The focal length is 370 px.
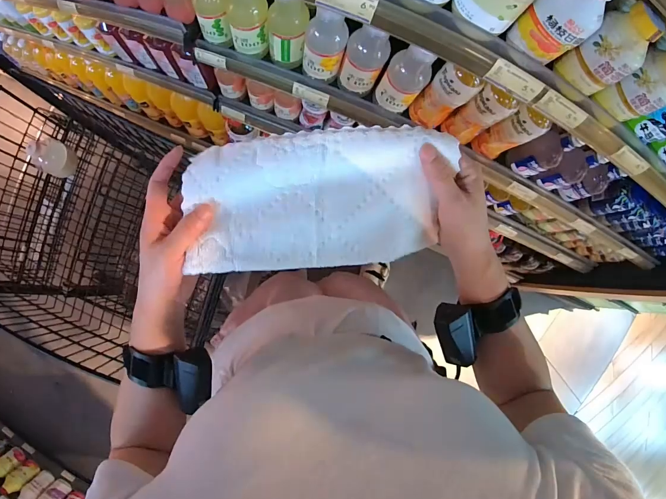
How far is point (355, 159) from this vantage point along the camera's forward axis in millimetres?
303

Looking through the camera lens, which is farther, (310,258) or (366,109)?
(366,109)

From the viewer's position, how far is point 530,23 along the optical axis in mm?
271

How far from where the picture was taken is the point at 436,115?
20.91 inches

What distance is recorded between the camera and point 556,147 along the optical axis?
48.1cm

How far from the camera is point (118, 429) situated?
305 mm

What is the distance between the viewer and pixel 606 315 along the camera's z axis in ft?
4.443

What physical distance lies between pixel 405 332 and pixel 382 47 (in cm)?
39.0

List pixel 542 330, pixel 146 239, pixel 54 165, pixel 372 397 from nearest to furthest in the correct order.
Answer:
pixel 372 397, pixel 146 239, pixel 54 165, pixel 542 330

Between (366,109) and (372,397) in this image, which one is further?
(366,109)

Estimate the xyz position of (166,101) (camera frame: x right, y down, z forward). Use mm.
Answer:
(-485, -418, 917)

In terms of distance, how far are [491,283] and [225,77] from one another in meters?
0.660

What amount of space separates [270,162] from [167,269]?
13.1 centimetres

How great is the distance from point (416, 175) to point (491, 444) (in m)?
0.224

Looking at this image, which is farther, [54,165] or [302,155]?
[54,165]

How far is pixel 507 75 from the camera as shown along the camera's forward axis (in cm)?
33.3

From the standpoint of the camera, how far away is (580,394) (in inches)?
54.66

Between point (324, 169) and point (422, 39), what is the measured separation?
186mm

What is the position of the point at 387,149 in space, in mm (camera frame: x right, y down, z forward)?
(46, -83, 298)

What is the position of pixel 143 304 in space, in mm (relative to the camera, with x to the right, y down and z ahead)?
(-172, 56, 303)

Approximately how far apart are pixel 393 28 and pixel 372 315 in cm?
34.8

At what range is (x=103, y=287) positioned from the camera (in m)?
0.619

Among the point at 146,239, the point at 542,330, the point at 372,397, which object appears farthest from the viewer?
the point at 542,330
